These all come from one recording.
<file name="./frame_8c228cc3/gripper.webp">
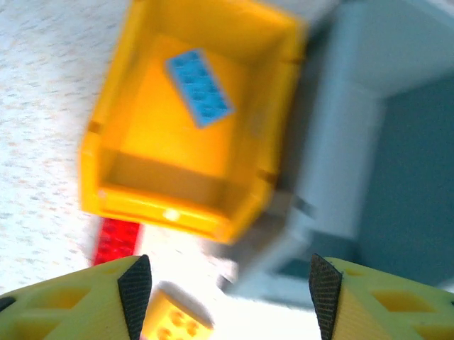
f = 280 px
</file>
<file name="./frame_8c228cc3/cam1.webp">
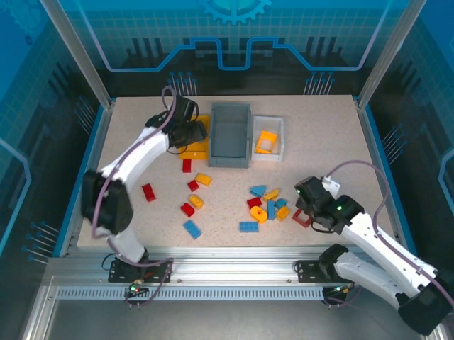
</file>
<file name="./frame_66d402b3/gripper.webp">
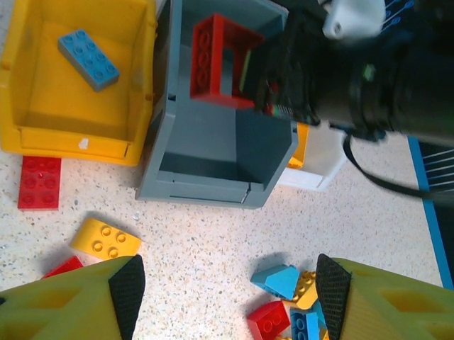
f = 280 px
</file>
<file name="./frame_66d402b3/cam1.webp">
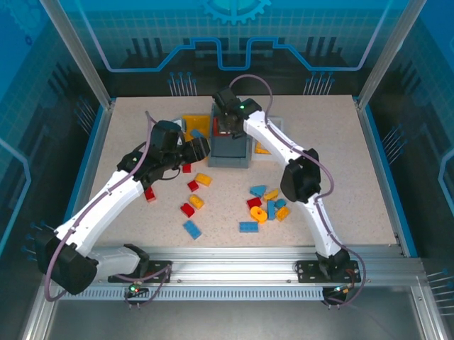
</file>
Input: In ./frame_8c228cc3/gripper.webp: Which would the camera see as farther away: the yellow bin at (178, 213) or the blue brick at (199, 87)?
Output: the blue brick
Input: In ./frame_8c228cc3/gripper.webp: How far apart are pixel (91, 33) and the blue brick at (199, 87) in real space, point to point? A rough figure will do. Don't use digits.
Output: four inches
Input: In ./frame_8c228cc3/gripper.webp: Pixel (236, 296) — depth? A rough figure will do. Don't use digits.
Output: eight inches
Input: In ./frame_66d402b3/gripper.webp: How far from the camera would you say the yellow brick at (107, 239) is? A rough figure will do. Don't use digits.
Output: eleven inches
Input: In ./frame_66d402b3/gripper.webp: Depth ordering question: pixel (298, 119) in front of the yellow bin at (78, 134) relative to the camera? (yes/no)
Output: yes
